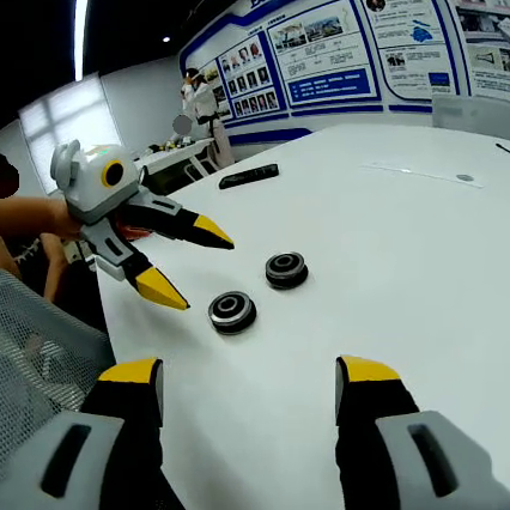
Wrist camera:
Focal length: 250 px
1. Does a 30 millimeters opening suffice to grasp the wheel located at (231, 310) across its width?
No
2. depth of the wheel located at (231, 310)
It's about 0.222 meters away.
